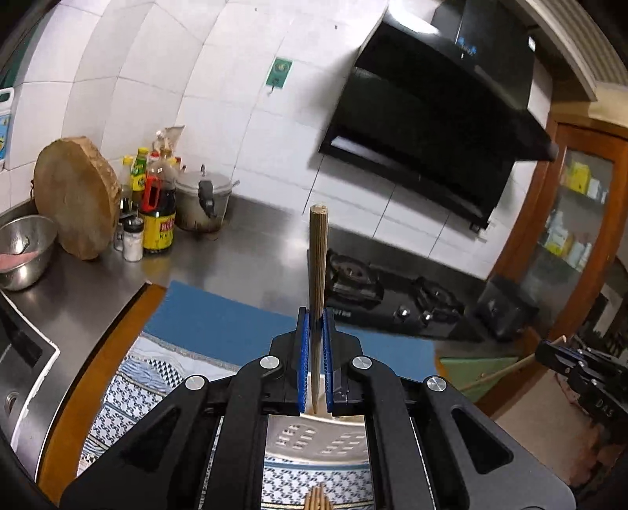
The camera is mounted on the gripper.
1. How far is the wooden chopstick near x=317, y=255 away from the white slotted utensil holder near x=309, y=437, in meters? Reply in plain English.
Straight-line distance, the wooden chopstick near x=317, y=255 to the white slotted utensil holder near x=309, y=437: 0.242 meters.
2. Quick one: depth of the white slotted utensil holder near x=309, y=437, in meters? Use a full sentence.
Along the camera's viewing axis, the white slotted utensil holder near x=309, y=437 is 0.218 meters out.
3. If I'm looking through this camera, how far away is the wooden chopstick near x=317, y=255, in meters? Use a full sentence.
The distance between the lens and the wooden chopstick near x=317, y=255 is 0.096 meters.
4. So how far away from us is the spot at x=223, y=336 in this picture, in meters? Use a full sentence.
The camera sees the spot at x=223, y=336 at a depth of 0.418 meters.
